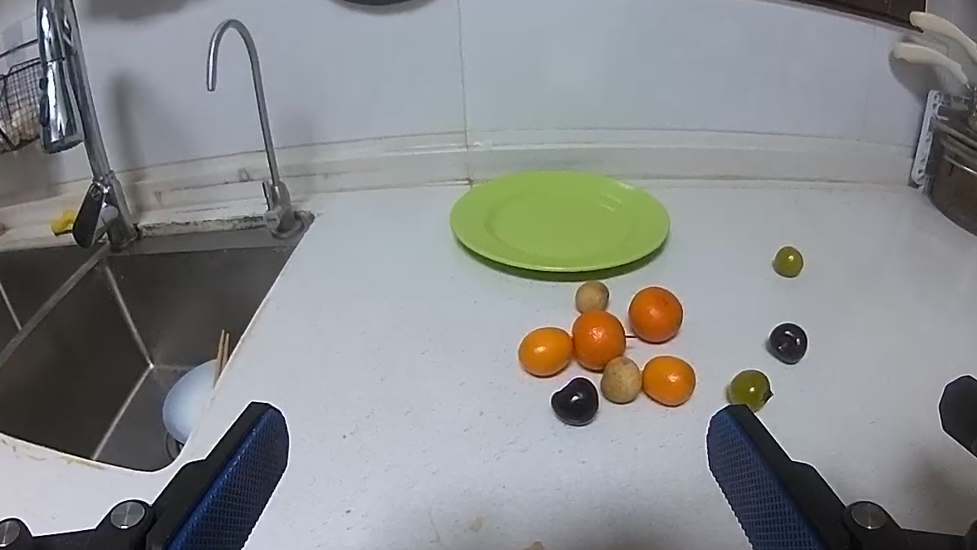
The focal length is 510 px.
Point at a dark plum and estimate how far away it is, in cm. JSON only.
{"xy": [575, 401], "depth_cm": 29.1}
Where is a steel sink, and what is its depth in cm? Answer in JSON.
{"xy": [72, 331], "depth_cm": 48.5}
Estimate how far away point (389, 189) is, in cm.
63.3
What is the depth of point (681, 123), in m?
0.614
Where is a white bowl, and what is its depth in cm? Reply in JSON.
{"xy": [189, 401], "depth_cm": 48.9}
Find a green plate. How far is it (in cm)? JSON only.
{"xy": [560, 224], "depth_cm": 51.8}
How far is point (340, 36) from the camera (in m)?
0.550
